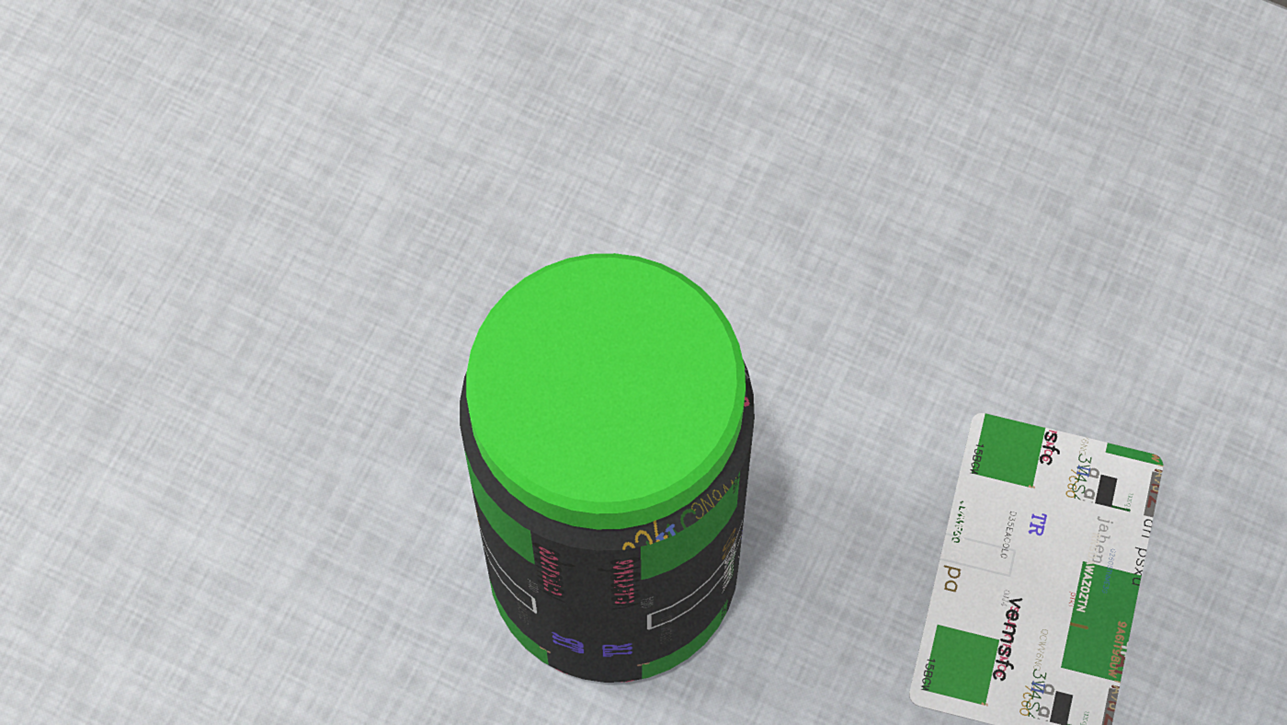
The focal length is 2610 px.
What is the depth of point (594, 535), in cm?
58.3
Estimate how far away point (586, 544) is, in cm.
58.4
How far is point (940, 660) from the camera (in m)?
0.699
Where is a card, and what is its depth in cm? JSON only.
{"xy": [1037, 578], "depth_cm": 70.8}
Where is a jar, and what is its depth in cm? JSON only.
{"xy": [609, 464], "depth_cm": 57.1}
